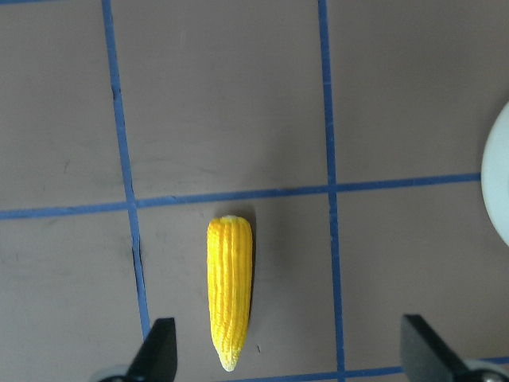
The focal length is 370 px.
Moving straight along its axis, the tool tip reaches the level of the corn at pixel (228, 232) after 242mm.
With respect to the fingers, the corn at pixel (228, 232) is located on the left.
